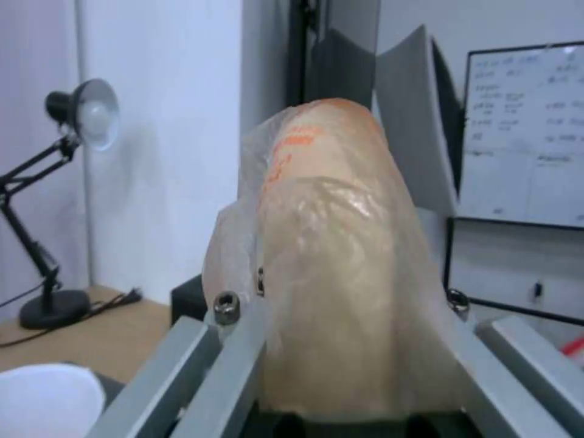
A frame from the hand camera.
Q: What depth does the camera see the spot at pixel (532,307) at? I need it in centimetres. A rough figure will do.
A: About 245 cm.
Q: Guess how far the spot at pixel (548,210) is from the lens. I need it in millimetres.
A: About 2176 mm.
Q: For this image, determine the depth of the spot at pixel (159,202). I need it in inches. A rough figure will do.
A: About 33 in.
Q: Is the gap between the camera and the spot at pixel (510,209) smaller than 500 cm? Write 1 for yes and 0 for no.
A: 1
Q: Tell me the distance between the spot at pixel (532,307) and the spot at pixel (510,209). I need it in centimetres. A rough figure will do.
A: About 72 cm.
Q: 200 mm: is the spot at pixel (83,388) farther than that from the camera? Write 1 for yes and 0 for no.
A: 1
